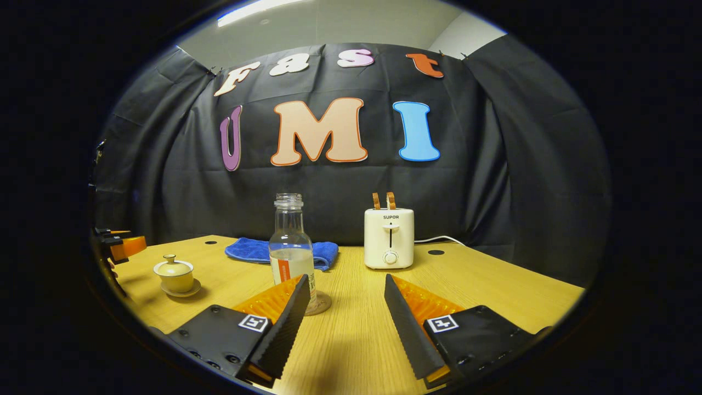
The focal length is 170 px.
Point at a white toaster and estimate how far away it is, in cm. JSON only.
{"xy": [388, 224], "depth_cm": 38.8}
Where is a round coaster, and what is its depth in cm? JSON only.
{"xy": [322, 298], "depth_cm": 25.9}
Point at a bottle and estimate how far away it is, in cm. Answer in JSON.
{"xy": [291, 243], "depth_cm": 20.4}
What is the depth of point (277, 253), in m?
0.20
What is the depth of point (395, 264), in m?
0.38
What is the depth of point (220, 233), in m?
0.71
